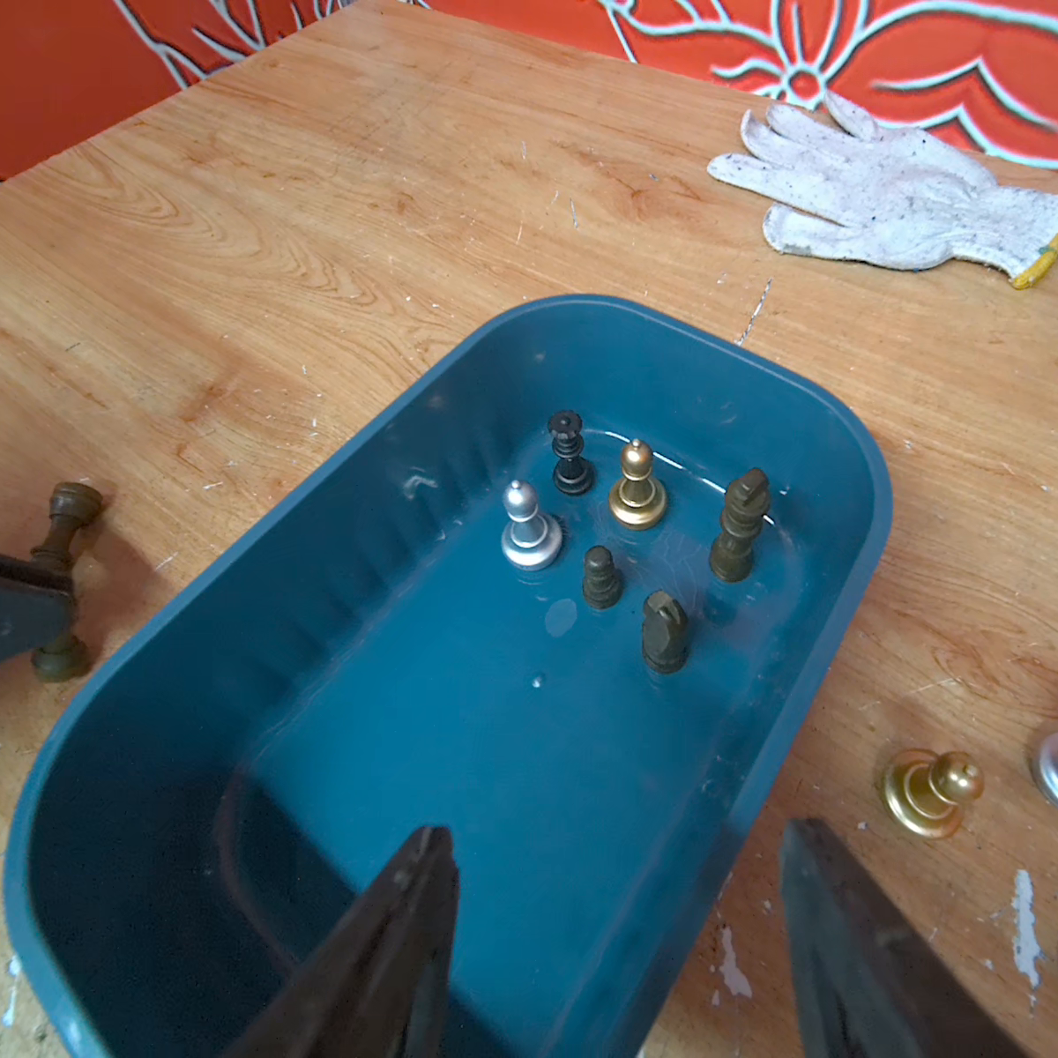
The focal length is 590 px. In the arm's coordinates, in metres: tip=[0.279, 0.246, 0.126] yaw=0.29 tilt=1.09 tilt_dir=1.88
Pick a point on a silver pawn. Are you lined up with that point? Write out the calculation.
Silver pawn: pixel (532, 538)
Going straight down, the gripper lands at: (634, 911)
Offset right in the picture ~ -0.040 m
Offset up in the picture ~ 0.119 m
Picture right, in the arm's axes = (cos(yaw), sin(yaw)) = (cos(0.29), sin(0.29)) = (0.958, 0.286)
Picture up, in the arm's axes = (-sin(yaw), cos(yaw)) = (-0.286, 0.958)
Move = offset right * picture right + offset up * picture up = -0.040 * (0.958, 0.286) + 0.119 * (-0.286, 0.958) = (-0.072, 0.103) m
Target = tip + move = (0.279, 0.246) + (-0.072, 0.103) = (0.207, 0.349) m
Distance to move = sqrt((-0.072)**2 + 0.103**2) = 0.126 m
Lined up (within 0.02 m)? 0.126 >= 0.02, so no
